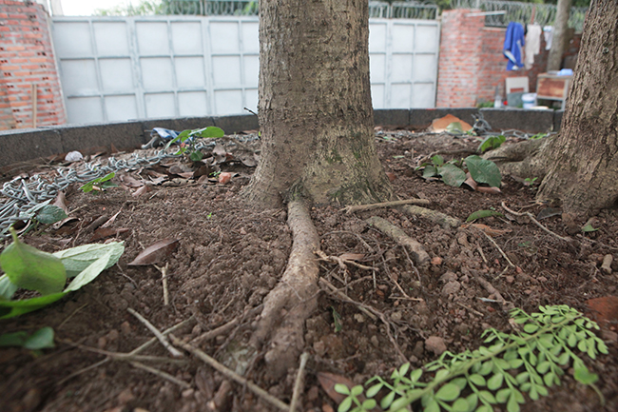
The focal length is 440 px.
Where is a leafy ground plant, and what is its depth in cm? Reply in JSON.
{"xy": [459, 174], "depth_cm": 109.1}
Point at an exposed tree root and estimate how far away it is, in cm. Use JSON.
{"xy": [291, 297], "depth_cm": 62.3}
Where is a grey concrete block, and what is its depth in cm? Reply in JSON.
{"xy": [519, 119], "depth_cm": 197.3}
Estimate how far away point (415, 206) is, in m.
0.918
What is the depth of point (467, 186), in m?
1.096
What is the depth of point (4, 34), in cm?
278.2
